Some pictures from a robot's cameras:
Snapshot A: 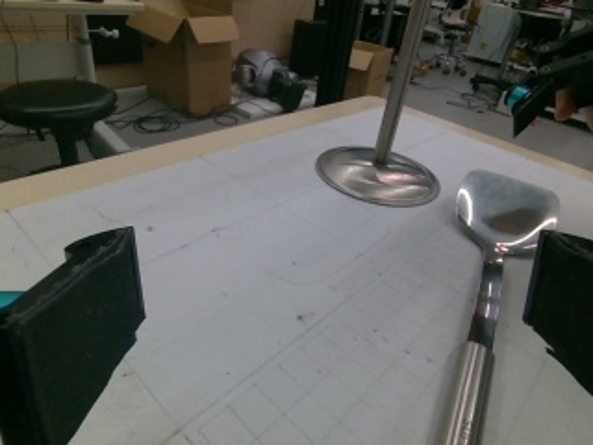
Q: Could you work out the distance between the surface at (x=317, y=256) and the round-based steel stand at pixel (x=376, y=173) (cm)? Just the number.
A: 17.5
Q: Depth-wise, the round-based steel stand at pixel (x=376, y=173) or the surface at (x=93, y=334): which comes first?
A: surface at (x=93, y=334)
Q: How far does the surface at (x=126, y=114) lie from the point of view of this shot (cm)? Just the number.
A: 221.4
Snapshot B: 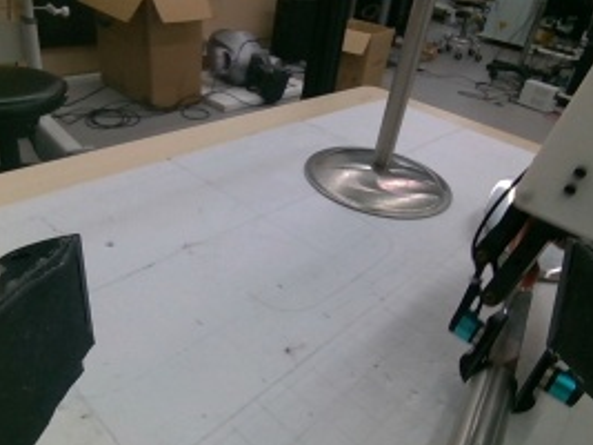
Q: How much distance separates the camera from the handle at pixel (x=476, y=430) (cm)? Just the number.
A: 23.9
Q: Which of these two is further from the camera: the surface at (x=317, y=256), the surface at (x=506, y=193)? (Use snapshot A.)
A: surface at (x=506, y=193)
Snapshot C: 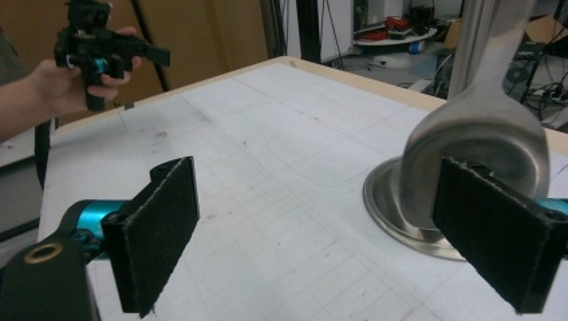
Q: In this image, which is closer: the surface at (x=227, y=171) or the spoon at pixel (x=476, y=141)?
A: spoon at pixel (x=476, y=141)
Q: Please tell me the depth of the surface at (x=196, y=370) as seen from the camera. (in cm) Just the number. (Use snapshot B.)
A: 26.2
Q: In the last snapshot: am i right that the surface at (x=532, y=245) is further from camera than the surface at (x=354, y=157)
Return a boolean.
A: false
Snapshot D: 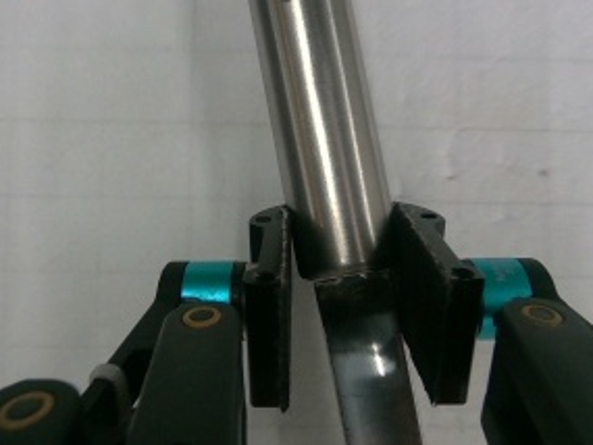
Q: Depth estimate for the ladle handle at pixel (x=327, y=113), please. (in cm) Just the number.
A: 8.9
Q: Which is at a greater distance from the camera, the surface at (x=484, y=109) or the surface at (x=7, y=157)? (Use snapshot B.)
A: surface at (x=484, y=109)
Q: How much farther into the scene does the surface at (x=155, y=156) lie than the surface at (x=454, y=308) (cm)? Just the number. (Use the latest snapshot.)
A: 5.2
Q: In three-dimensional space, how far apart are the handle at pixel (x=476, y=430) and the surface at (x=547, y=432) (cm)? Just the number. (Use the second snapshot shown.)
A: 5.5
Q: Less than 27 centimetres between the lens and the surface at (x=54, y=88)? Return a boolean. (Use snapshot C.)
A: false
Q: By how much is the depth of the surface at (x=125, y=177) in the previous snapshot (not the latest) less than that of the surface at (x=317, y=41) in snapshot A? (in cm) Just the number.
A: 269.7
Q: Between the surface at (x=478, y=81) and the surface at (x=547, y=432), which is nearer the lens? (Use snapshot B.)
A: surface at (x=547, y=432)
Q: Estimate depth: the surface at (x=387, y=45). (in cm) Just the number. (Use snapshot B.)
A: 297.0
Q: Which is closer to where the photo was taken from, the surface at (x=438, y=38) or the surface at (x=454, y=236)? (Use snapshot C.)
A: surface at (x=454, y=236)
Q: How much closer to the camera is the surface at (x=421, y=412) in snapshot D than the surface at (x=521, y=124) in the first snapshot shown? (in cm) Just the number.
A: 17.3
